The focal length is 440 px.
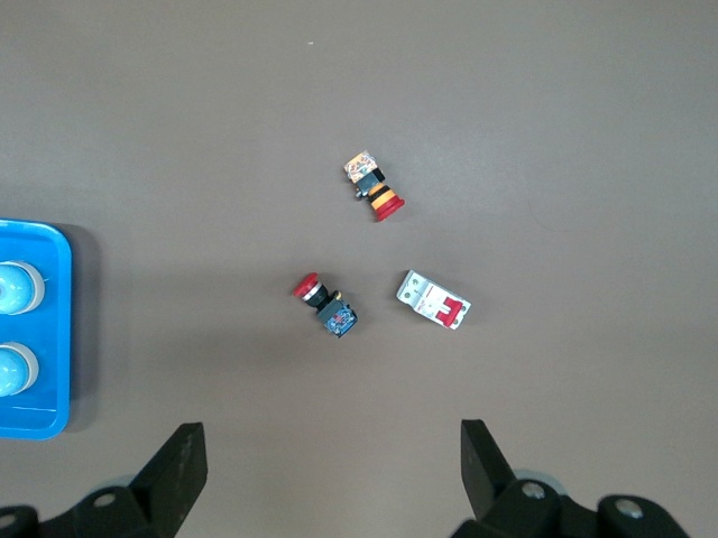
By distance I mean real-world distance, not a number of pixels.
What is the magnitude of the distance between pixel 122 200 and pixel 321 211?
238mm

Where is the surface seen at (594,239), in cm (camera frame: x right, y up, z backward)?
(28.7, 3.9, -53.3)

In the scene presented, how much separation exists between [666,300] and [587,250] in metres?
0.125

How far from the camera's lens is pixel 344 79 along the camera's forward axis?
1.656 feet

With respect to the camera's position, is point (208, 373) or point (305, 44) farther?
point (208, 373)

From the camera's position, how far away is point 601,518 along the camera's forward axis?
0.096 metres

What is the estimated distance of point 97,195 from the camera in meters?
0.515

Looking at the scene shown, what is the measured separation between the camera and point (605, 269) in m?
0.538

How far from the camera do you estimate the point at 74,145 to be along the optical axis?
1.667 ft

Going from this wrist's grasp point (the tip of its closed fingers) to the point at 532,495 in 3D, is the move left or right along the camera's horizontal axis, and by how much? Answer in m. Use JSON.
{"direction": "right", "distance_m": 0.051}

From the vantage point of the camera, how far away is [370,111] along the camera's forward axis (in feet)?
1.673

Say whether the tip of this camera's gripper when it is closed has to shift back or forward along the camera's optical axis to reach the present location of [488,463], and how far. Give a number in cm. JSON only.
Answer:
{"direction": "back", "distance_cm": 4.5}

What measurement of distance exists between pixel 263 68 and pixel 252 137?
0.259 feet

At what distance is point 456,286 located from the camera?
1.762 ft

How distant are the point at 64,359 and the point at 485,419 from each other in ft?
1.710

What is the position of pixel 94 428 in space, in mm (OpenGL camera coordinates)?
(-343, -203, -553)

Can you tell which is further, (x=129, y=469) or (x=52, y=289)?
(x=129, y=469)

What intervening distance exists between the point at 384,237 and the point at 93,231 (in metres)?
0.351

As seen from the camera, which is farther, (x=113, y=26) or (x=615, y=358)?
(x=615, y=358)

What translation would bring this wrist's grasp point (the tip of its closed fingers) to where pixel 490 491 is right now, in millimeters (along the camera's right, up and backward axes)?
(45, 1, 49)

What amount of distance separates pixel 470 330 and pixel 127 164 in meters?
0.462

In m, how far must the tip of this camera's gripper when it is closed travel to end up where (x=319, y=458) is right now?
0.443

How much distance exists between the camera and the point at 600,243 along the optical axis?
1.751 feet

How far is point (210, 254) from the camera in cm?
52.7

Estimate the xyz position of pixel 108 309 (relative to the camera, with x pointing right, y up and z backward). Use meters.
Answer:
(-0.314, -0.048, -0.533)
